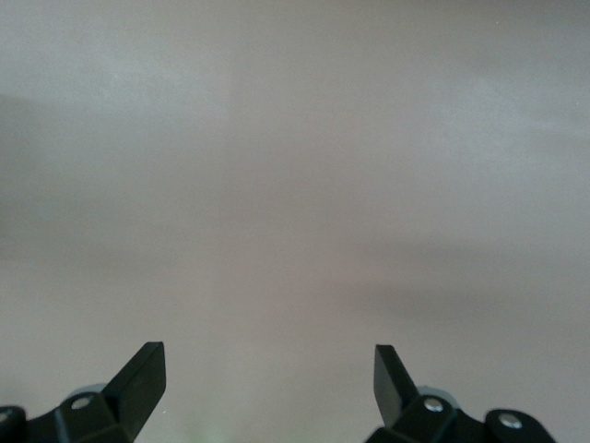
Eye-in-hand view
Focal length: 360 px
the spot at pixel x=323, y=39 distance from viewpoint: 0.505m
the spot at pixel x=570, y=108 distance from viewpoint: 0.525m
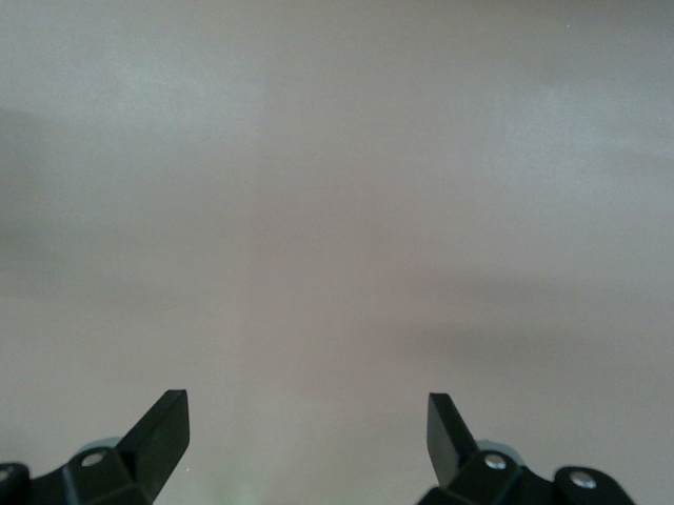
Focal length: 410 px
the spot at pixel x=609, y=109 distance from viewpoint: 0.522m
the spot at pixel x=583, y=439 distance from viewpoint: 0.611m
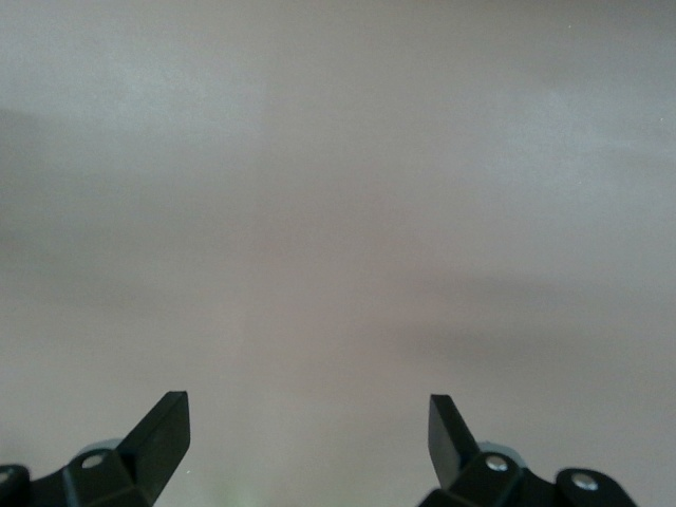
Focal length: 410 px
the spot at pixel x=443, y=172 distance from viewpoint: 0.536m
the spot at pixel x=523, y=275 distance from viewpoint: 0.563m
